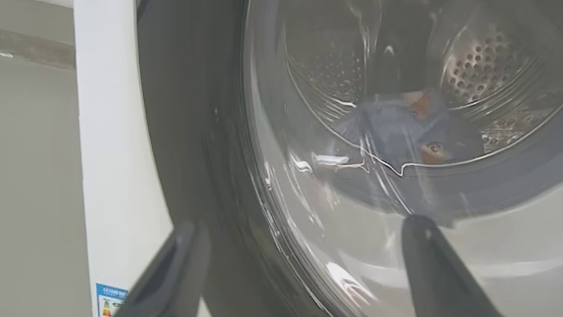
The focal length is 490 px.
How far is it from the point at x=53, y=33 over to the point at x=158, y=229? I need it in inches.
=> 34.5
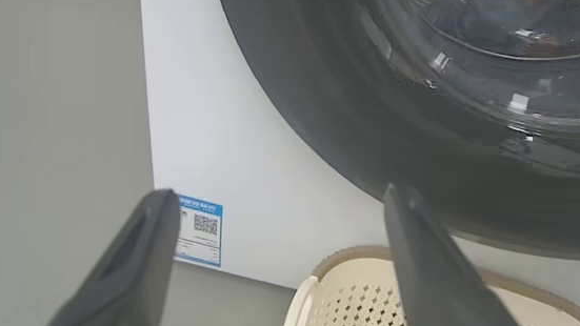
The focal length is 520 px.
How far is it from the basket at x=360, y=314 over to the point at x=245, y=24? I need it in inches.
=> 12.9
